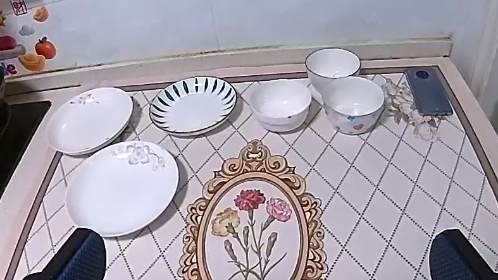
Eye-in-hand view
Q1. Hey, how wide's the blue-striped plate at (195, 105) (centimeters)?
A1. 18.5 centimeters

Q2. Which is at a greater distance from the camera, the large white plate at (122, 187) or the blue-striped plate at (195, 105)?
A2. the blue-striped plate

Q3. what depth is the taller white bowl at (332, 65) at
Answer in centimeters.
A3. 77.4 centimeters

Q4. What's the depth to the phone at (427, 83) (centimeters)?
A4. 78.6 centimeters

